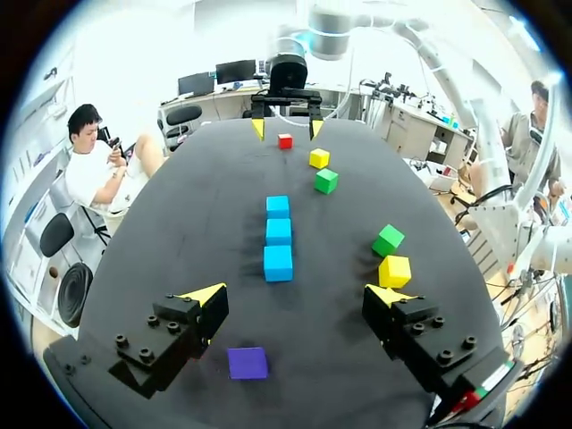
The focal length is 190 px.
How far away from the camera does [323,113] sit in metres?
2.690

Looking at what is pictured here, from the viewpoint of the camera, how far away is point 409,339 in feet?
0.165

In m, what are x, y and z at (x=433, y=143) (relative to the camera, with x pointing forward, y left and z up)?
(1.619, -1.602, 0.872)

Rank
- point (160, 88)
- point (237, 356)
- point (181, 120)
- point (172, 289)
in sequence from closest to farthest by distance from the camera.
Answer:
point (237, 356), point (172, 289), point (181, 120), point (160, 88)

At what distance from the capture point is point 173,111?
113.2cm

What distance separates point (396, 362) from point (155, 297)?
0.966ft

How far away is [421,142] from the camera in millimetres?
1575

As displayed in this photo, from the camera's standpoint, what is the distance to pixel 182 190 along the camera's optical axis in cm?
33.1

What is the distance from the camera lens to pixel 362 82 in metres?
1.941

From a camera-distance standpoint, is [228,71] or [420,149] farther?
[228,71]

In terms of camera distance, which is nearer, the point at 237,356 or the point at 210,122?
the point at 237,356

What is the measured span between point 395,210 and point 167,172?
0.519m

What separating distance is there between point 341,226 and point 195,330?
0.244 meters

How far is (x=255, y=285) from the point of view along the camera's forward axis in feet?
0.675

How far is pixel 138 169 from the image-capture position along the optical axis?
83.3 centimetres

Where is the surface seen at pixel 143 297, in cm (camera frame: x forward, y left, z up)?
(17.2, 19.9, -10.4)

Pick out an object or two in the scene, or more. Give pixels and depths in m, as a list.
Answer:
- purple cube (247, 362): 0.120 m

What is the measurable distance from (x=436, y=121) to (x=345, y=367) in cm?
246.3
